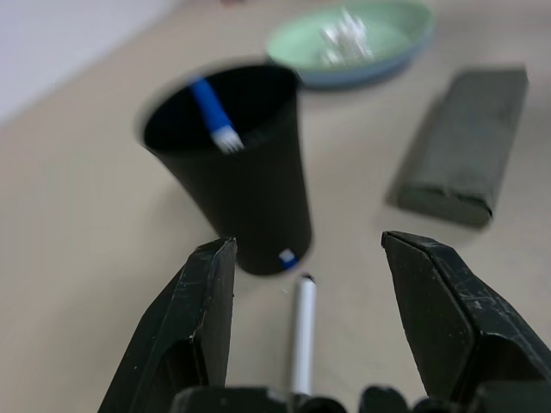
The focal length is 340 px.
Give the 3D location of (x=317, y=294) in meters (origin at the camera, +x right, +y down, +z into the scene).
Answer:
(0.025, 0.050, 0.205)

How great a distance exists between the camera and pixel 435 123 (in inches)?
9.51

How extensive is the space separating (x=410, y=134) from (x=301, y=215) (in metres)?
0.131

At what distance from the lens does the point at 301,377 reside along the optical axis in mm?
174

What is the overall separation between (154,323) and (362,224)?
0.603 ft

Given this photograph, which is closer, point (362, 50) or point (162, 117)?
point (162, 117)

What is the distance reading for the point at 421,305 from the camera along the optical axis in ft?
0.260

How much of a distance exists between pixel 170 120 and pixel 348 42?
0.833ft

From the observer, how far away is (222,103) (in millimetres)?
192

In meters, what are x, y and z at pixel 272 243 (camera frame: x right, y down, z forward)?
(-0.002, 0.018, 0.200)

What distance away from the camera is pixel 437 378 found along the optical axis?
0.072m

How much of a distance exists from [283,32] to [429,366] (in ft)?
1.366

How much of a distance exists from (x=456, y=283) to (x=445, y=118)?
0.209 m

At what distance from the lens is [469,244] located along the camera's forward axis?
20.4 cm

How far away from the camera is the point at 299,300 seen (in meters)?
0.201

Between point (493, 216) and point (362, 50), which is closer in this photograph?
point (493, 216)

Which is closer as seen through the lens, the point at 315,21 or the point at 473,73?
the point at 473,73

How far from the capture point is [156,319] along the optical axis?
65 millimetres

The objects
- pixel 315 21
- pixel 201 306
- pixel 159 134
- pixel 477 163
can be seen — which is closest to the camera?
pixel 201 306

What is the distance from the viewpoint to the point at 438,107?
11.26 inches

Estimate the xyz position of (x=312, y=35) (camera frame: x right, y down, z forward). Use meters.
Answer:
(0.044, -0.214, 0.408)

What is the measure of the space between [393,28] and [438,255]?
15.20 inches

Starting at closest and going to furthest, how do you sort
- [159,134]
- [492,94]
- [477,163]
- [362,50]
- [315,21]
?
[159,134], [477,163], [492,94], [362,50], [315,21]
